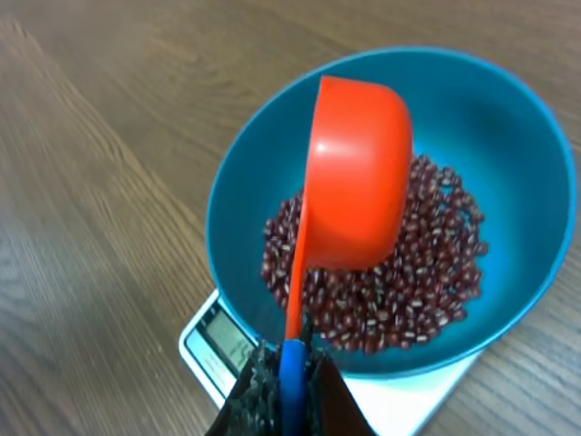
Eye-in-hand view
What's the z-distance of the point at <459, 83> from the camera in centimeters? -> Roughly 21.0 centimetres.
Depth-wise, how much farther is the scale at <215, 342> than the point at <563, 309> in centimeters? -> Roughly 5.3 centimetres.
How much more remote from the camera is the point at <8, 327> than the point at <169, 422> in centimeters? -> Roughly 9.8 centimetres.
does the point at <69, 160> exceed 30 centimetres in distance from the camera
(yes/no) -> Yes.
